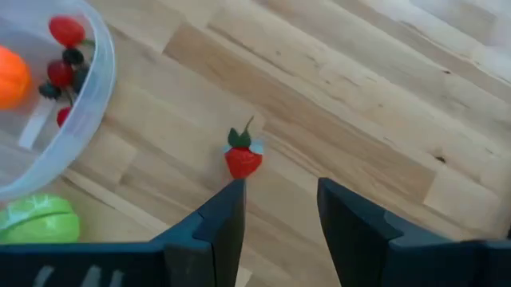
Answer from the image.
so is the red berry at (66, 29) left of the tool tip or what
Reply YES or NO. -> YES
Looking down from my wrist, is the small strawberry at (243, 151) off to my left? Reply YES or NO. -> YES
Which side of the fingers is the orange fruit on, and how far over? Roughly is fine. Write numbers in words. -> Left two hundred nine millimetres
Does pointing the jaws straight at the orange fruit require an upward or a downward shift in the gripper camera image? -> Up
